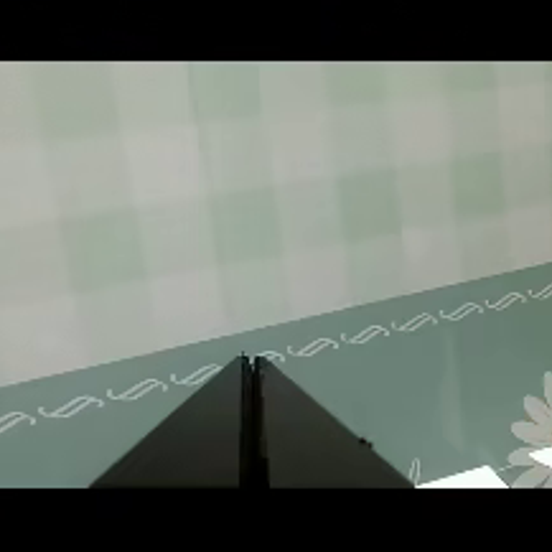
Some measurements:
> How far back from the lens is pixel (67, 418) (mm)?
314 millimetres
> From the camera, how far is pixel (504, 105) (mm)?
388 millimetres
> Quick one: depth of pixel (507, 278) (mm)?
400 millimetres
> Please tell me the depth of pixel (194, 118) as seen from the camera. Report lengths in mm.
322 millimetres
